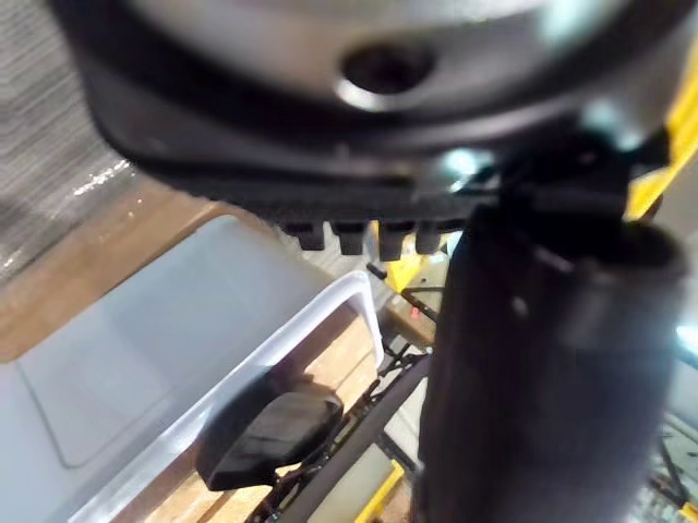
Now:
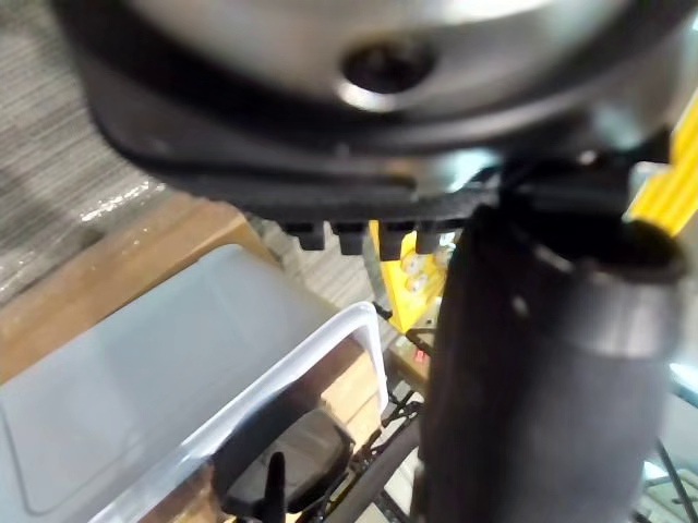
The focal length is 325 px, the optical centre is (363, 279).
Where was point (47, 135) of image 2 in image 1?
[31, 109]
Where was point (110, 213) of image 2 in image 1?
[102, 185]
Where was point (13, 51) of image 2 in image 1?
out of view
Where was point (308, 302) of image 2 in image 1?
[303, 271]
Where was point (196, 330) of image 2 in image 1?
[199, 300]
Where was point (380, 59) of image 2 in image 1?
on the gripper
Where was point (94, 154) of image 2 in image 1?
[79, 125]
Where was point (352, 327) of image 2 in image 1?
[347, 295]
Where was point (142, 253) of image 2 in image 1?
[138, 225]
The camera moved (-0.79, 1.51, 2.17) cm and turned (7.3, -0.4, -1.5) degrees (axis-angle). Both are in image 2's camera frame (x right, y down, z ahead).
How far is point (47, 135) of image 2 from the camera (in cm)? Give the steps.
Same point in image 1: (31, 109)
Lens distortion: too large to triangulate
Estimated depth ≈ 50.9 cm
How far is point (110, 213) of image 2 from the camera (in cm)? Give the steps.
Same point in image 1: (102, 185)
Lens distortion: small
Without the rotation = (102, 185) rotated by (-7.3, 0.4, 1.5) degrees = (115, 222)
Shift in y = 222 − 213 = 9 px, too small to triangulate
Estimated depth ≈ 62.3 cm
